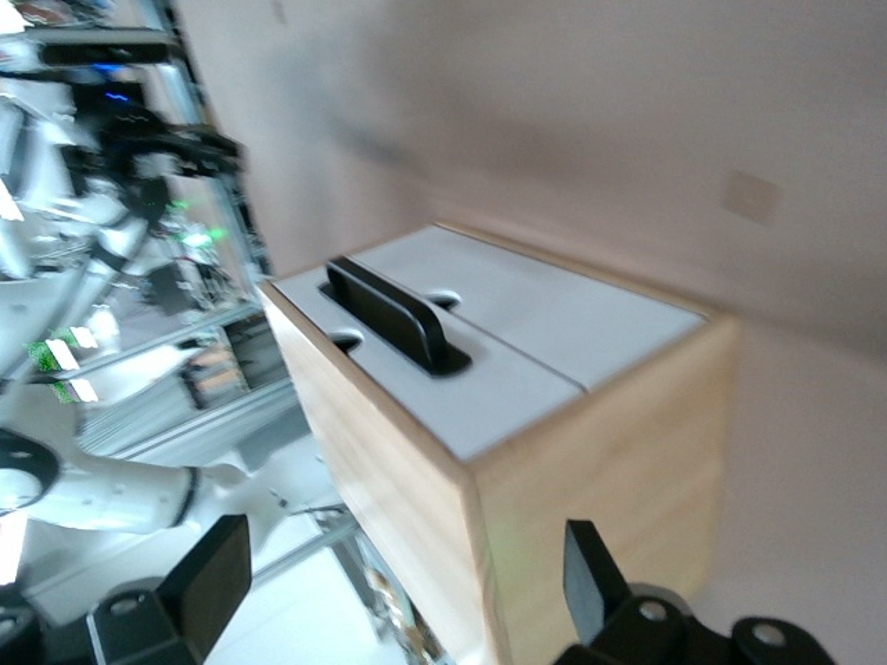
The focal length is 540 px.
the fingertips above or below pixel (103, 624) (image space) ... above
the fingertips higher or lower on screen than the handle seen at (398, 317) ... lower
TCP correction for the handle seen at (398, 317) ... left: 1.7 cm, up: 5.1 cm
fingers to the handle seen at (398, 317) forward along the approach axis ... 17.0 cm
